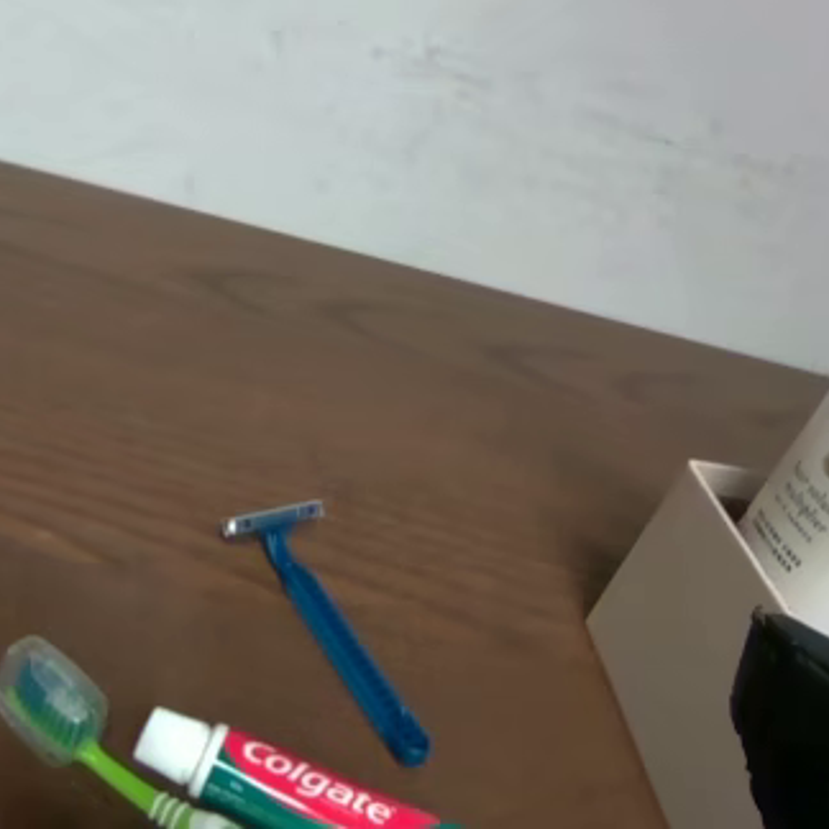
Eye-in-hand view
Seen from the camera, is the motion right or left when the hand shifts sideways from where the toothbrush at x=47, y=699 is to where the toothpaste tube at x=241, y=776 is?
Right

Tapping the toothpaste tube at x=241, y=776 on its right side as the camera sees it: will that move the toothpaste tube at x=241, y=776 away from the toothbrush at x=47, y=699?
No

